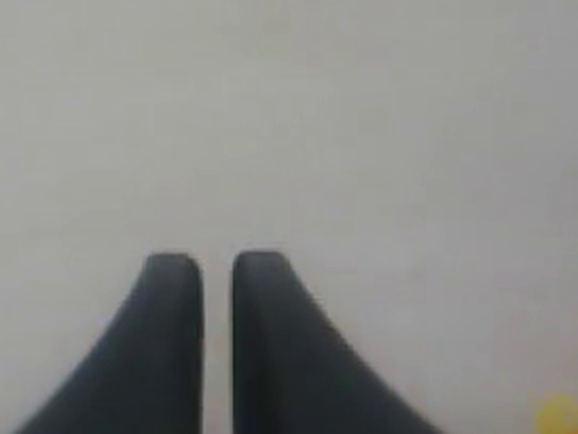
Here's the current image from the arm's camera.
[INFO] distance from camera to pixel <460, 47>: 0.47 m
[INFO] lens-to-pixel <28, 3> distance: 0.57 m
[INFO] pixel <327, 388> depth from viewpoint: 0.09 m
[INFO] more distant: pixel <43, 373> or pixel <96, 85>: pixel <96, 85>
